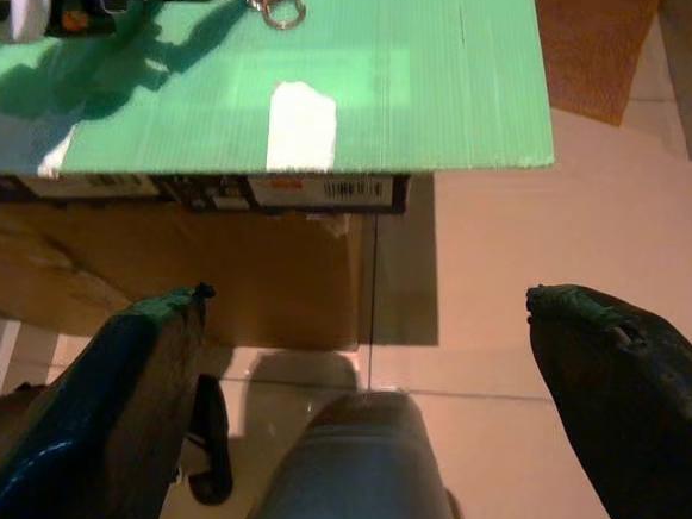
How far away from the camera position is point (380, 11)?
0.277 meters

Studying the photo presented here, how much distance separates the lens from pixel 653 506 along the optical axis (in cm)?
6.9

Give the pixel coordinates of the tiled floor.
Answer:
(488,270)

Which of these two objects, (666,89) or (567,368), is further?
(666,89)

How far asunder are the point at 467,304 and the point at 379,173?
1.947 ft

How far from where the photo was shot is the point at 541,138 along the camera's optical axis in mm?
246

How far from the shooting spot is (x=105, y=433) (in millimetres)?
59

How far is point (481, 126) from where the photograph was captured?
0.249 m

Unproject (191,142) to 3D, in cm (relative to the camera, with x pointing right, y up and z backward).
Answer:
(-8.3, 6.3, -25.2)

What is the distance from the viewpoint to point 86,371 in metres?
0.064

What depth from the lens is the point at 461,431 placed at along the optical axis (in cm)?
74.0

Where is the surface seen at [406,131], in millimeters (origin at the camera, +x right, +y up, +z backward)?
(31, 66, -248)

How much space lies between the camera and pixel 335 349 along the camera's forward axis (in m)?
0.751

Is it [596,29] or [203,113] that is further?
[596,29]

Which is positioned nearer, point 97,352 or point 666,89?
point 97,352

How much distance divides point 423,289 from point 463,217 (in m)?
0.147

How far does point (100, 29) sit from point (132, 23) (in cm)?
9.6

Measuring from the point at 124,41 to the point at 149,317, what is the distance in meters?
0.259
